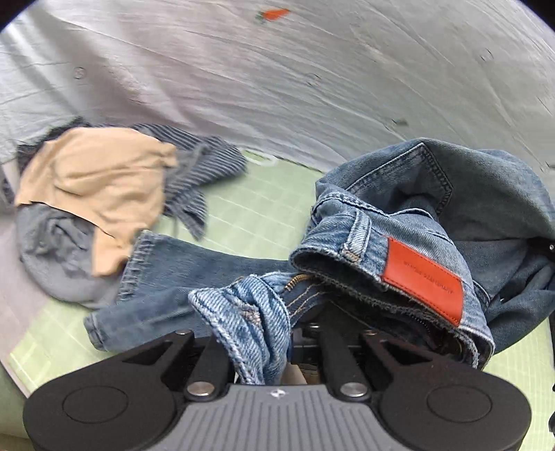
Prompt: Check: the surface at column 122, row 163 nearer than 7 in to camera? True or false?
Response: false

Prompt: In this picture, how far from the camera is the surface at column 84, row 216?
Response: Approximately 11.4 in.

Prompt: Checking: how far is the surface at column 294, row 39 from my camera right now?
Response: That's 15.8 in.

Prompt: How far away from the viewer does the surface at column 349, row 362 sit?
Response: Close to 2.9 in.

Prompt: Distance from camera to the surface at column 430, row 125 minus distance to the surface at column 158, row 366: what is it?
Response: Something like 14.6 in.

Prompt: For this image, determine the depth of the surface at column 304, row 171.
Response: Close to 21.7 in.

